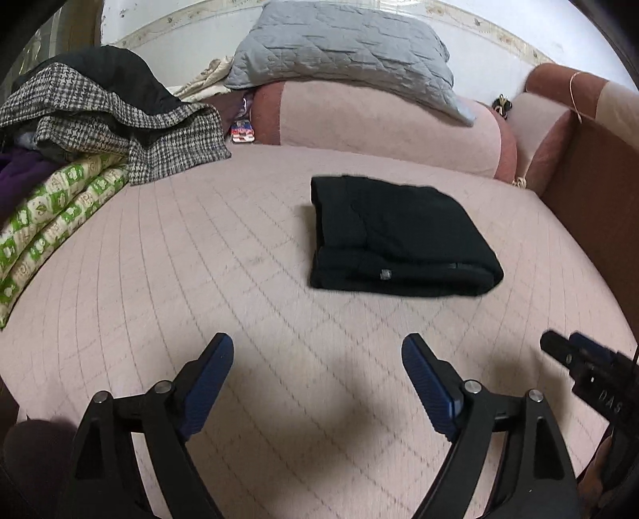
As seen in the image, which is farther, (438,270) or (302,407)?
(438,270)

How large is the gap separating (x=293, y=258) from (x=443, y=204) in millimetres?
192

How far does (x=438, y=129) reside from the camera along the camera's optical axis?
0.498 m

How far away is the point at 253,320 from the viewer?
19.5 centimetres

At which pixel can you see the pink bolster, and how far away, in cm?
(380,128), 52.1 cm

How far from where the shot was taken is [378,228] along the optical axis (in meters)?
0.206

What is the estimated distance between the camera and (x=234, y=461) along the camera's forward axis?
11.2cm

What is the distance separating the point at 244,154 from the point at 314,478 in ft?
1.847

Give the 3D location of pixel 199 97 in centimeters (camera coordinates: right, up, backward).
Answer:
(-30.1, 43.4, -45.9)

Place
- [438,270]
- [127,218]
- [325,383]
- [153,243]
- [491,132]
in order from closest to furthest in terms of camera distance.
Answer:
[325,383] → [438,270] → [153,243] → [127,218] → [491,132]

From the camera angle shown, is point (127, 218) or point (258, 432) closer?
point (258, 432)

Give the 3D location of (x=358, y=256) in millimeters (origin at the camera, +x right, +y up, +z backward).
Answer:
(33, 10, -202)

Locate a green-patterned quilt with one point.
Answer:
[52,224]

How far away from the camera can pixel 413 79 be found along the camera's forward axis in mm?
424

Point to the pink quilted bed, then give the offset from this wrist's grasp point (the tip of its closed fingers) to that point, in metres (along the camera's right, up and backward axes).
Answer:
(200, 280), offset (-0.115, 0.024, -0.092)

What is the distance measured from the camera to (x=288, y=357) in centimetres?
17.3

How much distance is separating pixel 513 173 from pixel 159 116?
962 mm

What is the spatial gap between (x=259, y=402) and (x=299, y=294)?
0.104m

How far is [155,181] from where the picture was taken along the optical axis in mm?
388

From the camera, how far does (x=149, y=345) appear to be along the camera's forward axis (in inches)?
6.30
